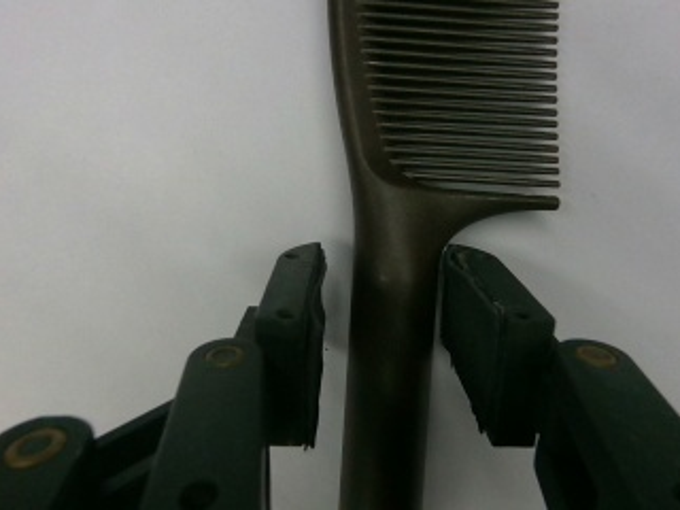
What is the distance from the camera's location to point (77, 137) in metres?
0.113

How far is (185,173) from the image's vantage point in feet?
0.370

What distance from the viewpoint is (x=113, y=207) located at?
0.115 meters

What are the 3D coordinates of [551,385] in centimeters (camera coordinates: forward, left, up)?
(6.8, -3.1, -1.9)

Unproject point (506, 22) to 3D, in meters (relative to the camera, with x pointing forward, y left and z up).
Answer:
(0.086, -0.032, 0.044)

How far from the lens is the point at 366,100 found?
0.086m

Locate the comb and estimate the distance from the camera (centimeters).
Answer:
(396, 277), 8.7 centimeters

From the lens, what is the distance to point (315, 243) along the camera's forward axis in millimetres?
111

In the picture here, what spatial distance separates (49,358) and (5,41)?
0.079m

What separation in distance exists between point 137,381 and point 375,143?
8.6 centimetres

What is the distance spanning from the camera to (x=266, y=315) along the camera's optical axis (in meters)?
0.070

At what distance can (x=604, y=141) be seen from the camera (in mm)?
107

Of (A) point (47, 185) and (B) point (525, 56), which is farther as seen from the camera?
(A) point (47, 185)

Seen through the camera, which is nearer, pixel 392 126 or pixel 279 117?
pixel 392 126

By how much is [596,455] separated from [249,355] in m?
0.046

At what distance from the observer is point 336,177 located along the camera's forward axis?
0.111 metres

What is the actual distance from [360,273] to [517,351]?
33 mm
